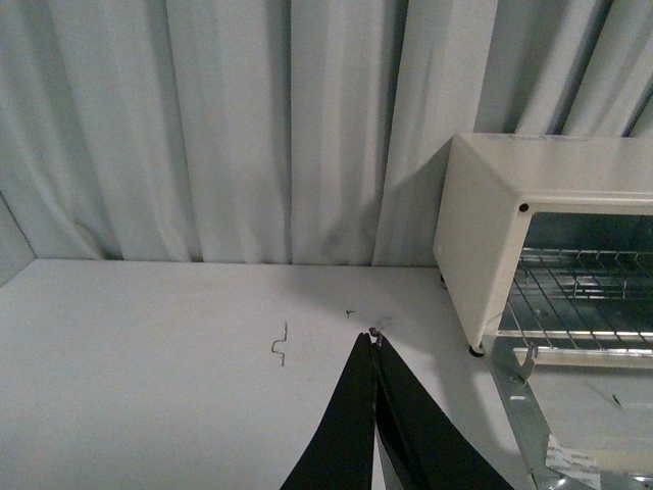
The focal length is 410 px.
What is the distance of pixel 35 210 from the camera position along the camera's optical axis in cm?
54.0

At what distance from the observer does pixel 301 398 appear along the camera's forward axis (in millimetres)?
400

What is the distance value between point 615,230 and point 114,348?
0.625 metres

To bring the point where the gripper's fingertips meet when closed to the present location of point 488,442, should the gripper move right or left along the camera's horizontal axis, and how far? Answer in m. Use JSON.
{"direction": "right", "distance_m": 0.135}

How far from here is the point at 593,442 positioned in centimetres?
35.9

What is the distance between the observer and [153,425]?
1.218 feet

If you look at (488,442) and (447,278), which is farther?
(447,278)

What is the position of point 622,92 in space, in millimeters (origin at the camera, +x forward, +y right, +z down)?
(452, 333, -178)

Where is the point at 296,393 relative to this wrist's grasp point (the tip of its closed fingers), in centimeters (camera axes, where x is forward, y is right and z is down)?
(30.3, -3.9, 12.1)

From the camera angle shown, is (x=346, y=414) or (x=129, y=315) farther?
(x=129, y=315)

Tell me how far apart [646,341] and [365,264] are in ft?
1.088

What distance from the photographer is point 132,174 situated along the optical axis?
50.4 centimetres

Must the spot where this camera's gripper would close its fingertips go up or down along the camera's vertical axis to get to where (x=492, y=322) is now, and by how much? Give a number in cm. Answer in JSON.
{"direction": "down", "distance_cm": 4.9}

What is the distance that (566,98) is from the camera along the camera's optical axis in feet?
1.554

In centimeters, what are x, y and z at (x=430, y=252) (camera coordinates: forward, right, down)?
(57.7, 14.7, 0.2)

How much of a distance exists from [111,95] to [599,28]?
53.7cm

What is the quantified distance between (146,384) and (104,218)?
0.258m

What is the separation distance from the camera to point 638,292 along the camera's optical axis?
487mm

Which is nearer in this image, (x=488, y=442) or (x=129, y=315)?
(x=488, y=442)

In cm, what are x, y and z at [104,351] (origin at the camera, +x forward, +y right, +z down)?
(44.6, -24.4, 11.1)

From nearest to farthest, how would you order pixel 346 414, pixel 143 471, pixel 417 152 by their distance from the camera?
1. pixel 346 414
2. pixel 143 471
3. pixel 417 152

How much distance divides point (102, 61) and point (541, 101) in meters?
0.489

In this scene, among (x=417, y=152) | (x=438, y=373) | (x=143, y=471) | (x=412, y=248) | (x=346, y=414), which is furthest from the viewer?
(x=412, y=248)

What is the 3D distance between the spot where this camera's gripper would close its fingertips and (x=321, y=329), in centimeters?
38.9

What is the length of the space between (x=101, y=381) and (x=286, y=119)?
0.345 metres

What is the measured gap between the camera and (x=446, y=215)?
0.505 meters

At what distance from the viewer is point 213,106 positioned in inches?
18.09
